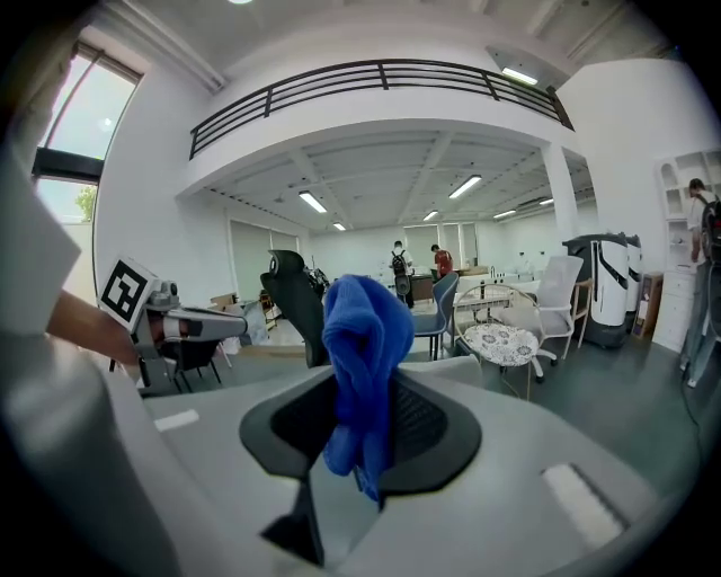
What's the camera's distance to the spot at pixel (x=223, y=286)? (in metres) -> Approximately 2.67 meters
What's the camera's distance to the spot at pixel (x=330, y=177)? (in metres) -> Approximately 2.78 meters
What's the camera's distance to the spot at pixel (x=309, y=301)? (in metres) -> Approximately 1.07 meters
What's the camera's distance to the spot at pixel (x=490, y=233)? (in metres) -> Approximately 4.71 meters
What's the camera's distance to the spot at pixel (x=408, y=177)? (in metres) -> Approximately 3.05 meters
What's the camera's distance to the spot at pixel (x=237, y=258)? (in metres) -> Approximately 3.15 meters
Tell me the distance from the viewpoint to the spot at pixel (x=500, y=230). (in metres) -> Approximately 4.63 meters
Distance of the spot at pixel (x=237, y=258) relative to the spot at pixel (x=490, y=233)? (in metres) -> Approximately 7.20 meters
